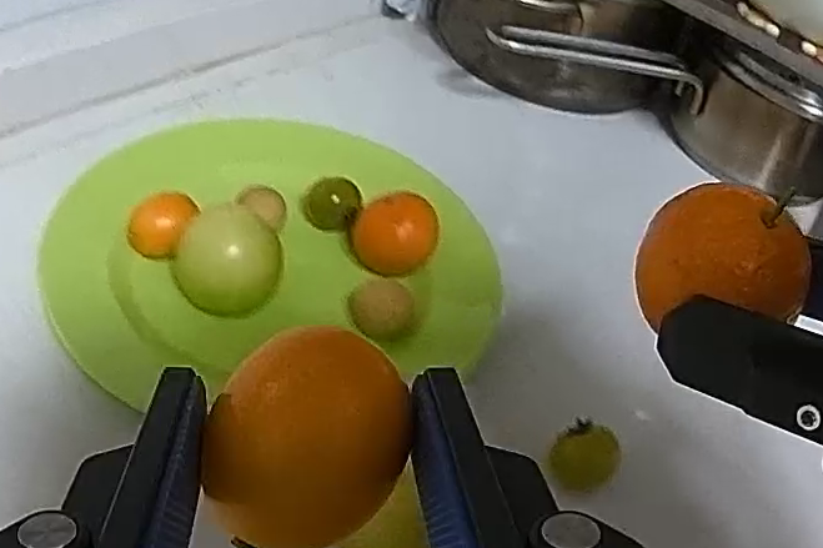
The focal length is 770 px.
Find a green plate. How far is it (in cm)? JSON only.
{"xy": [118, 312], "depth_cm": 33.2}
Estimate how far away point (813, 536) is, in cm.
27.1
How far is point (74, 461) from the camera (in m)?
0.28
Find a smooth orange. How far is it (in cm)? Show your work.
Pixel: (312, 425)
Endpoints: (219, 397), (393, 485)
Size in pixels = √((393 - 219)² + (485 - 397)²) = 195 px
Actual size ≈ 2.8 cm
Depth = focal length · actual size / size in pixels = 770 · 2.8 / 195 = 11.1 cm
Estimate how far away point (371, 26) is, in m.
0.61
